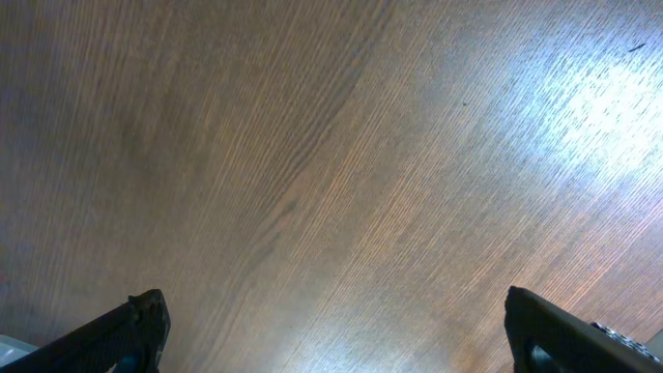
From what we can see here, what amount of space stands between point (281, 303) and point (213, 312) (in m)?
0.07

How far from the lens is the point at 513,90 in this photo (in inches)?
10.21

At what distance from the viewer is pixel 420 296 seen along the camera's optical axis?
0.33 metres

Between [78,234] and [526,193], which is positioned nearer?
[526,193]

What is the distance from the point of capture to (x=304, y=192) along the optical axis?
296 mm

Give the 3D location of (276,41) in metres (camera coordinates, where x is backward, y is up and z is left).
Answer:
(-0.255, 0.109, 0.040)

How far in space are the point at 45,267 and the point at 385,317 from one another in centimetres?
34.9

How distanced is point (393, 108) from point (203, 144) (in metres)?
0.16

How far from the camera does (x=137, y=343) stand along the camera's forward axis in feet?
0.27

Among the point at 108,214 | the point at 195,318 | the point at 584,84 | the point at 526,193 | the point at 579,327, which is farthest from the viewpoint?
the point at 195,318

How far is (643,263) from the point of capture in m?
0.31

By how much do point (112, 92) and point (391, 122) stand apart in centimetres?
22.9

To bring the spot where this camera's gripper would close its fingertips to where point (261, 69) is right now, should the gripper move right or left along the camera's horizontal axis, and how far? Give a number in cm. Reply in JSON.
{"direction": "left", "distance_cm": 5.2}

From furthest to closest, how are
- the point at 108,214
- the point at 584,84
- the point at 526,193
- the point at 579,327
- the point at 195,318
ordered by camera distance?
the point at 195,318
the point at 108,214
the point at 526,193
the point at 584,84
the point at 579,327

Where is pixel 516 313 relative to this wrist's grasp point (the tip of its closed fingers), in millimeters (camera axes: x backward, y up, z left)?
(8, 2, -49)

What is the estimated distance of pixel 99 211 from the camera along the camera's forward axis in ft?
1.02

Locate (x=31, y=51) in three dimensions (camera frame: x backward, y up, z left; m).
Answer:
(-0.265, 0.107, 0.236)

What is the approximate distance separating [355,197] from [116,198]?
0.719ft

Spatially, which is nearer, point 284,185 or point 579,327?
point 579,327

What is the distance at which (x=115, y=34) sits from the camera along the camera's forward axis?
0.26 meters

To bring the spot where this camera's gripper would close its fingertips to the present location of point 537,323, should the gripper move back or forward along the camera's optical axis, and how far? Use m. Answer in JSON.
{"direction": "back", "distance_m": 0.018}

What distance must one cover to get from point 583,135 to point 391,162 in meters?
0.16

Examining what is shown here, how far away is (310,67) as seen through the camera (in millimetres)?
260

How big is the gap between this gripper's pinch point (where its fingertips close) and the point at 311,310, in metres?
0.26

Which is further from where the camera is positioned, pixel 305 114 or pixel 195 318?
pixel 195 318

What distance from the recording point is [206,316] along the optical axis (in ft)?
1.15

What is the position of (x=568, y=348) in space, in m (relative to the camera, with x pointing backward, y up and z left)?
(-0.067, -0.033, -0.048)
